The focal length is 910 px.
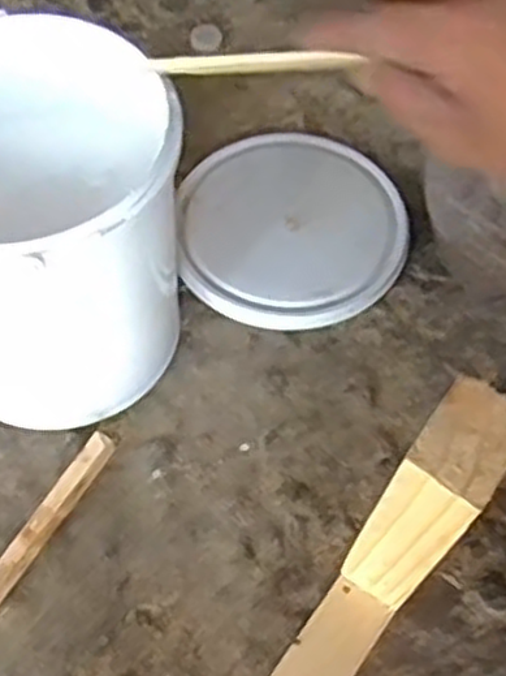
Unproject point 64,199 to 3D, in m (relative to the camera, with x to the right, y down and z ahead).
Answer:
(-0.124, -0.089, 0.595)

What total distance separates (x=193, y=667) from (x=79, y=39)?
1.235ft

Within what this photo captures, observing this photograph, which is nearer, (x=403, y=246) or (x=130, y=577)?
(x=130, y=577)

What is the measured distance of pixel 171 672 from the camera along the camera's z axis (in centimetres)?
53.1

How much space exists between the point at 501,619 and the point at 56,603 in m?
0.271

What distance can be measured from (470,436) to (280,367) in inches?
10.54

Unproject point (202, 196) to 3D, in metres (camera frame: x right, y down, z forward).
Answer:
(-0.040, -0.106, 0.704)

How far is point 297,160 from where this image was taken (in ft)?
2.382

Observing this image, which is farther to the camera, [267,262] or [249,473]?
[267,262]

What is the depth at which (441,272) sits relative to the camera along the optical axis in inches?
27.04

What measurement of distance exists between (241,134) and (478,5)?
408 millimetres

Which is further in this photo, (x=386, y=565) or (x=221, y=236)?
(x=221, y=236)

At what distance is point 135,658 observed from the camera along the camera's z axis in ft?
1.754

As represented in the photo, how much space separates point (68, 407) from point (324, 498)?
0.588 ft

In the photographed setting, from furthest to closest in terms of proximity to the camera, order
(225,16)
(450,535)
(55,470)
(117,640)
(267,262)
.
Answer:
(225,16)
(267,262)
(55,470)
(117,640)
(450,535)

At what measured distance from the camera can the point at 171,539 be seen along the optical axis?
0.573 m

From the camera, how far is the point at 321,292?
666 mm

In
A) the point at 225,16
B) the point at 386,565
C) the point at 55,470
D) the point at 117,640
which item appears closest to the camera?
the point at 386,565

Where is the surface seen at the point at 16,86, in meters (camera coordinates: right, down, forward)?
(-0.144, -0.151, 0.553)

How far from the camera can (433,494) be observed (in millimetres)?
379

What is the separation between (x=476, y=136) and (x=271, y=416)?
284mm

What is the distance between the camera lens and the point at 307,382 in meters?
0.637

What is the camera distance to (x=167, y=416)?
0.619 meters
